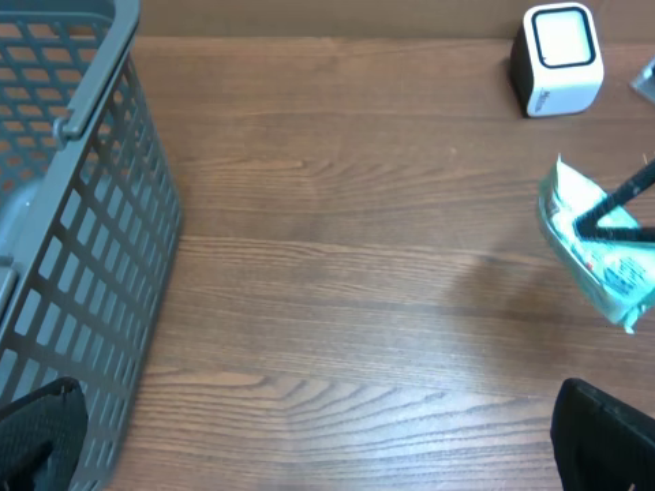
1. i need the depth for the spot at pixel (491, 336)
Give it in metres. Format: JSON
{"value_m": 0.48}
2. Which is at less depth: the spot at pixel (105, 404) or the spot at pixel (388, 195)? Format: JSON
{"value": "spot at pixel (105, 404)"}
3. I want to know how far the spot at pixel (217, 405) is from the spot at pixel (491, 336). Give it in metres. Format: JSON
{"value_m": 0.30}
4. Which is closer: the spot at pixel (445, 221), the spot at pixel (217, 405)? Format: JSON
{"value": "spot at pixel (217, 405)"}
5. Need depth of the spot at pixel (250, 428) from the camera. Give it in metres. Format: JSON
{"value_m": 0.44}
